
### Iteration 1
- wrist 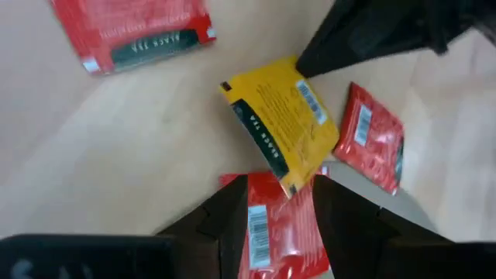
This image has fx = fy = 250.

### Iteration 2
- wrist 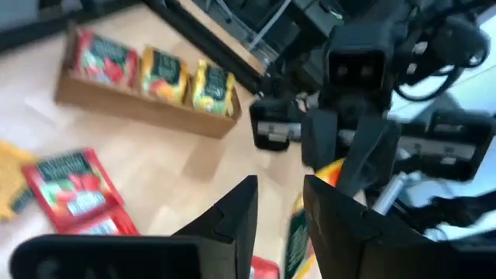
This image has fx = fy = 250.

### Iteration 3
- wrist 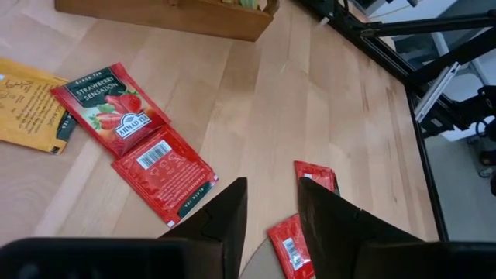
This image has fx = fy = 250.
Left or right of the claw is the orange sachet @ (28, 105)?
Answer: left
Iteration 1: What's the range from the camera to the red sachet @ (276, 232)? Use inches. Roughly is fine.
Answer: approx. 5in
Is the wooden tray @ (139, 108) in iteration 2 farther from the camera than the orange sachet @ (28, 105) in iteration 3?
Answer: yes
